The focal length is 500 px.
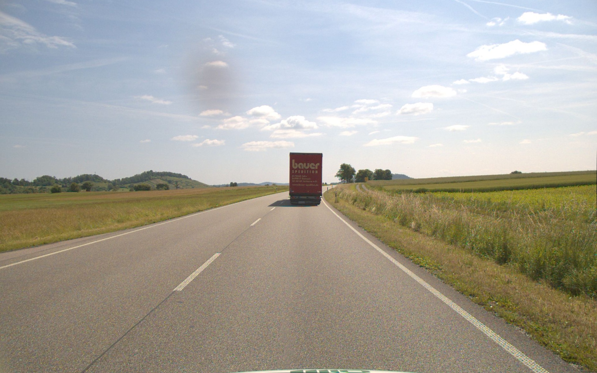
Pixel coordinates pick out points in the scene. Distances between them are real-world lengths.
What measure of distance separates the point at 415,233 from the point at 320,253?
5660 mm

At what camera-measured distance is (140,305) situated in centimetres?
638

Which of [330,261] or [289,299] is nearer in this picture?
[289,299]

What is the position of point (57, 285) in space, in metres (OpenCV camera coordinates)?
(-3.78, 1.49, 7.72)

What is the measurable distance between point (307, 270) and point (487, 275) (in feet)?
10.2

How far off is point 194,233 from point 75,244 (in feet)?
11.8

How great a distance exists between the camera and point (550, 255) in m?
8.92

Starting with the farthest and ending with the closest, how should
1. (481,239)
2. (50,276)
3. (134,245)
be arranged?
(134,245)
(481,239)
(50,276)

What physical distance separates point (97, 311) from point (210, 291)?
1649mm

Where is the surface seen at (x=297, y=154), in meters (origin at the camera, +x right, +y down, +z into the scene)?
(-0.47, -2.15, 38.38)

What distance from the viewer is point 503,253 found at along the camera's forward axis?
1064 centimetres

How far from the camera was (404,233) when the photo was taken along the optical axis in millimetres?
16133

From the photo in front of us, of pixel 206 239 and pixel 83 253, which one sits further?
pixel 206 239

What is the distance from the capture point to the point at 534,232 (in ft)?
30.9

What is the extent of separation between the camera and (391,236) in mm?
14620

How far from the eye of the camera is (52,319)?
573 centimetres

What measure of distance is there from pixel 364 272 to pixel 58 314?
197 inches

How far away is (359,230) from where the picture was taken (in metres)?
17.3

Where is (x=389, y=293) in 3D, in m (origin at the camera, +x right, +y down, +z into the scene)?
(1.24, 1.51, 7.20)

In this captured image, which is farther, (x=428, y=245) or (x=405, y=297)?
(x=428, y=245)

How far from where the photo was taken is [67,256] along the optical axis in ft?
36.4

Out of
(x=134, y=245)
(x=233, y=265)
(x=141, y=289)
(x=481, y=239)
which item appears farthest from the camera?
(x=134, y=245)

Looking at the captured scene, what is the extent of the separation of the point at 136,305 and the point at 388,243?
28.3 feet
